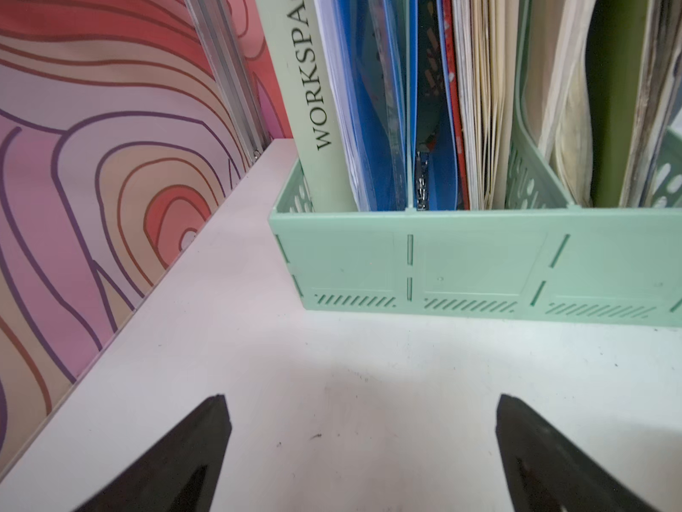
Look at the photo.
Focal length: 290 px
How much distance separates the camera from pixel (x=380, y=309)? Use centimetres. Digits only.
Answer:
21.0
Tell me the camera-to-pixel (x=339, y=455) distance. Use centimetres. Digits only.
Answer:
16.2
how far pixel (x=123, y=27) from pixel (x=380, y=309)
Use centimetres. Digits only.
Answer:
34.8
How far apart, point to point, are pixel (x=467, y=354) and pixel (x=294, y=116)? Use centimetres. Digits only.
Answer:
18.1
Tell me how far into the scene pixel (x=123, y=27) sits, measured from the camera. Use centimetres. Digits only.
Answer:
28.6
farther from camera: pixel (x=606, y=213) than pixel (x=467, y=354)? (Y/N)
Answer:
N
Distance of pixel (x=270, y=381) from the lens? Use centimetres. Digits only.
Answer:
19.8
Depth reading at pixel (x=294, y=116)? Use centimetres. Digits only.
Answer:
18.0
